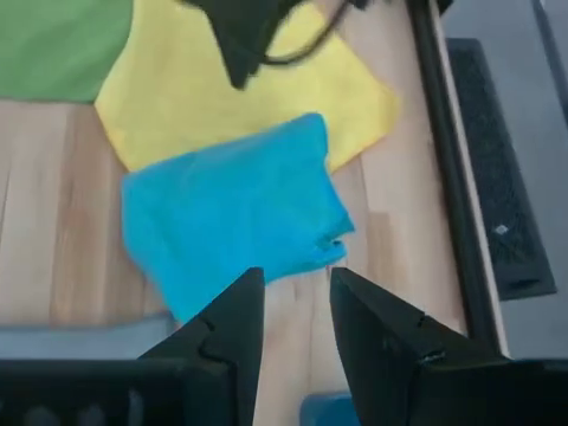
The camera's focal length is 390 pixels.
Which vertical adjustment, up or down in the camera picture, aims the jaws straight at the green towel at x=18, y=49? up
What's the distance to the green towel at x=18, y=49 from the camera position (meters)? approx. 0.379 m
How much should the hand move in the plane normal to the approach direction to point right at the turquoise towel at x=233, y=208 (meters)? 0.036 m left and 0.061 m down
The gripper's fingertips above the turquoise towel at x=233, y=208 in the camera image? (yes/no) no
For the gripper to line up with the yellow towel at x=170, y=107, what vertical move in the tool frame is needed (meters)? 0.021 m up
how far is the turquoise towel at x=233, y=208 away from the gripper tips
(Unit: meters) approx. 0.242 m
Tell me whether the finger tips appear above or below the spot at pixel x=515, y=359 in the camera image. above
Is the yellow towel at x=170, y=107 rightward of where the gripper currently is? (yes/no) no
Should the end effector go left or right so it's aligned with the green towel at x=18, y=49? left
